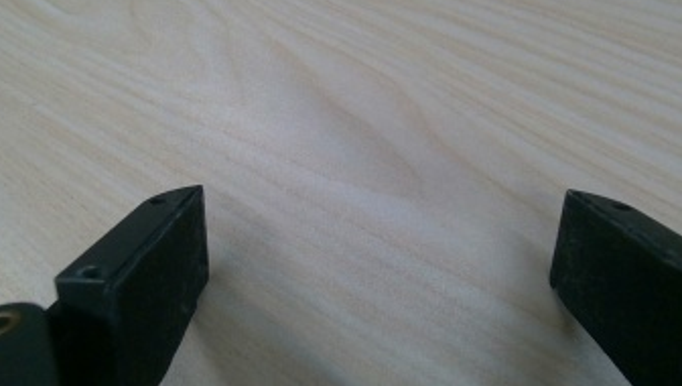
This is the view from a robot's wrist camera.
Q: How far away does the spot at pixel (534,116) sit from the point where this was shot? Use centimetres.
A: Its depth is about 12.5 cm.
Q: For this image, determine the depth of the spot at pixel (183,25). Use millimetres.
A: Somewhere near 140 mm.
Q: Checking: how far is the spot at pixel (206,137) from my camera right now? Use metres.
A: 0.120 m or so.
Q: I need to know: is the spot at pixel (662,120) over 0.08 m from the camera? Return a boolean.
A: true
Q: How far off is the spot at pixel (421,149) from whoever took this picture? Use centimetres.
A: 11.9 cm.
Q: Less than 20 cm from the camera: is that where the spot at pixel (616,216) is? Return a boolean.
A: true
